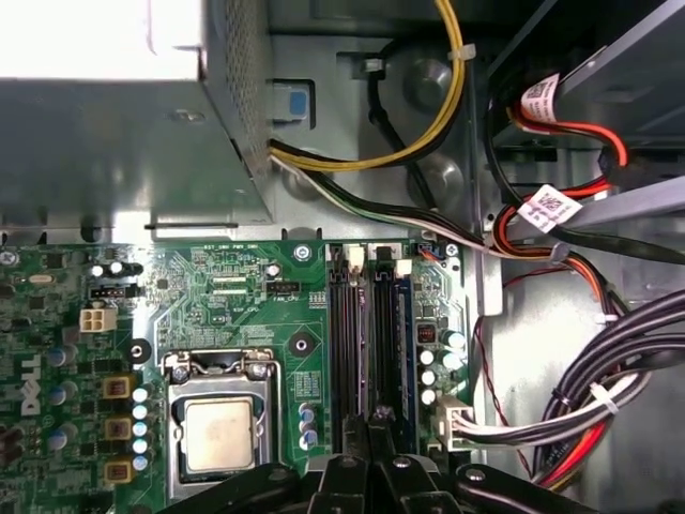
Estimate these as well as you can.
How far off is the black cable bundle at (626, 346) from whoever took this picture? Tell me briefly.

15.4 cm or so.

